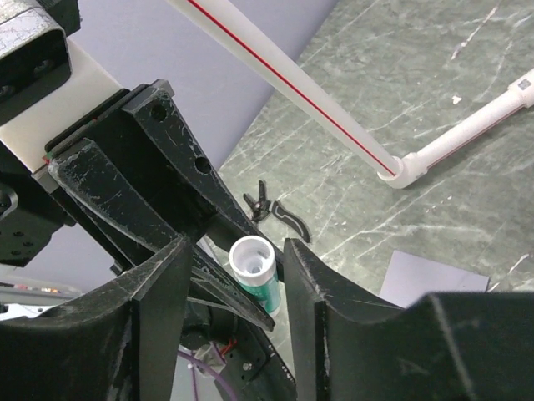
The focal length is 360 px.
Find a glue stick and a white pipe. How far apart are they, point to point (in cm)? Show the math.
Glue stick: pixel (251, 256), depth ≈ 16.1 cm
White pipe: pixel (219, 18), depth ≈ 23.4 cm
Offset across the image ≈ 14.4 cm
Depth offset = 23.4 - 16.1 = 7.3 cm
Total distance = √(offset across the image² + depth offset²) = √(14.4² + 7.3²) = 16.1 cm
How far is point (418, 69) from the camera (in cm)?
52.7
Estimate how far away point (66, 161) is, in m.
0.150
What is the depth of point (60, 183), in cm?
15.2
